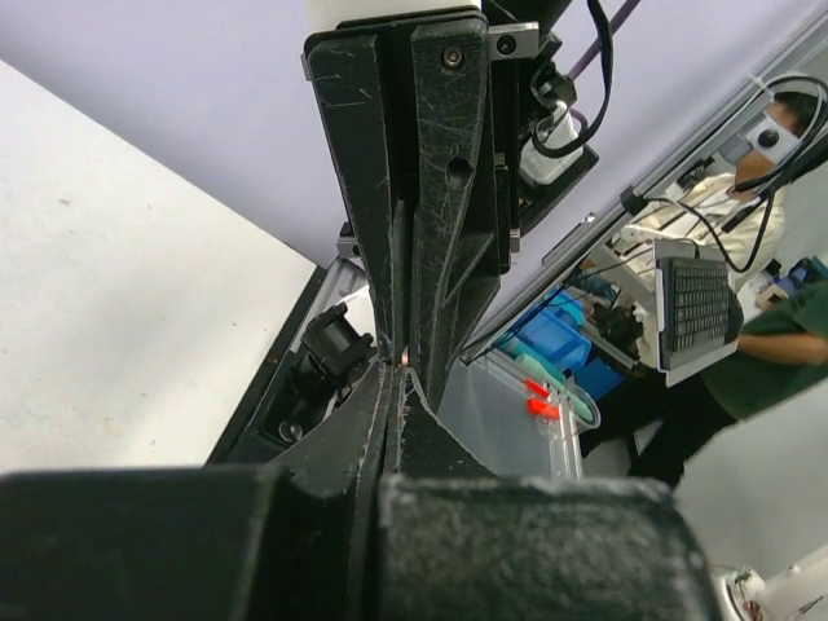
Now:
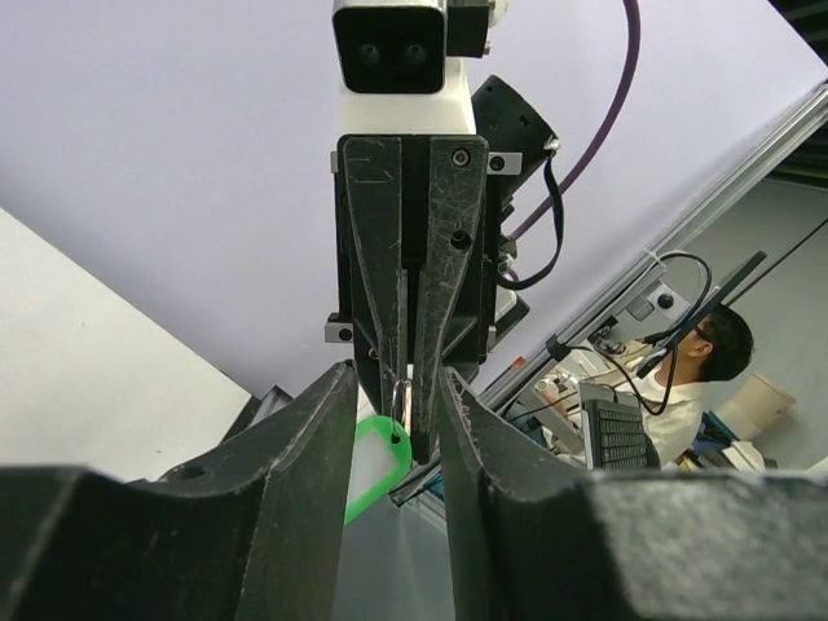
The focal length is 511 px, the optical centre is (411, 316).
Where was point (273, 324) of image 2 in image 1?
[330, 192]
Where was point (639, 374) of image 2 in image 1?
[725, 228]
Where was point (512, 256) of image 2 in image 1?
[568, 102]
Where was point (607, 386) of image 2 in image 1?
[688, 240]
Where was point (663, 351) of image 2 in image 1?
[756, 200]
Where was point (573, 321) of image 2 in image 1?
[656, 167]
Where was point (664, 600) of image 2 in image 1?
on the gripper
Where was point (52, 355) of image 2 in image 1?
[125, 239]
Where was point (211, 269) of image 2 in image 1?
[261, 139]
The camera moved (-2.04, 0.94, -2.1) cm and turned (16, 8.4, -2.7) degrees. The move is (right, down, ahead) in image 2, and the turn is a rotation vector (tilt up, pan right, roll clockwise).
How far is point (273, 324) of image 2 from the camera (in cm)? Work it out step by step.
Same point in image 1: (330, 192)
Lens distortion: small
With the camera's turn undone = (330, 192) rotated by (-16, -8.4, 2.7) degrees = (257, 330)
Disparity in x = 257 - 273 = -16 px
Pixels from centre = 257 - 411 = -154 px
Depth = (focal length * move right - pixels from centre * move ahead) / disparity = (511 * (-2.04) - (-154) * (-2.1)) / (-16) = (-1042.44 - 323.4) / (-16) = -1365.84 / (-16) = 85.4 cm
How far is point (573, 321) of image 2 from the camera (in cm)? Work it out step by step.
Same point in image 1: (656, 167)
Lens distortion: small
With the camera's turn undone = (656, 167) rotated by (-16, -8.4, 2.7) degrees = (565, 327)
Disparity in x = 565 - 573 = -8 px, too small to triangulate
Depth by eye ~ 80.1 cm
